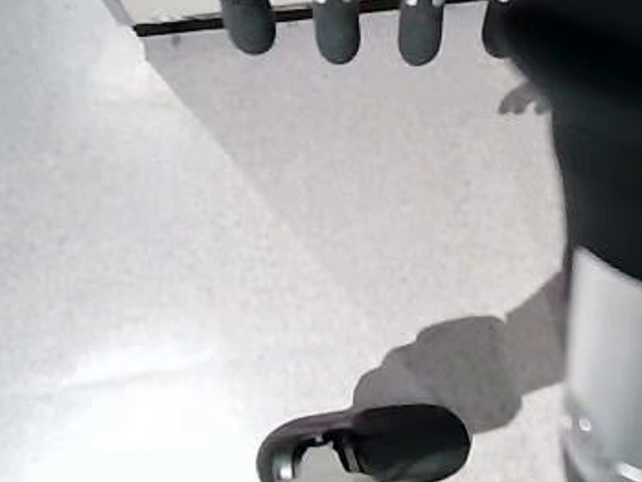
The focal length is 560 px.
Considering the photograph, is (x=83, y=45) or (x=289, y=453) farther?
(x=83, y=45)

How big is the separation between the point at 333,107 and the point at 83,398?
362 mm

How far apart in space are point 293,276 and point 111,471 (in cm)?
22.6

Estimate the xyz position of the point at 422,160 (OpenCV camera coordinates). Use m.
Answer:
(0.104, -0.082, 0.566)

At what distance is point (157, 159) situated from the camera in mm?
588

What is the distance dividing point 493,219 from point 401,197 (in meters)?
0.093

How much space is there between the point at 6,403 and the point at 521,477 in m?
0.452

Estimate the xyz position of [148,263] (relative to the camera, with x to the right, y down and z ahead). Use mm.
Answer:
(-161, 22, 557)

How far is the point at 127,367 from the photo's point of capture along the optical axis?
0.531 metres

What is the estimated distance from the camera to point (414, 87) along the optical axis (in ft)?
1.936

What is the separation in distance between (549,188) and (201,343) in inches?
14.38

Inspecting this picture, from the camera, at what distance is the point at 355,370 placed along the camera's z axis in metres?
0.510

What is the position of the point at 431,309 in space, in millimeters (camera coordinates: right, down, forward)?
(105, 65, 519)

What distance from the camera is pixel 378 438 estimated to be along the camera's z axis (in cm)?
47.1

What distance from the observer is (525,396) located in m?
0.485

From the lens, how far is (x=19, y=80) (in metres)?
0.623

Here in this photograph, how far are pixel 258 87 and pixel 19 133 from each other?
9.45 inches

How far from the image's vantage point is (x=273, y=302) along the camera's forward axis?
536 millimetres

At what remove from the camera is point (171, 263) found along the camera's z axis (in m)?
0.555
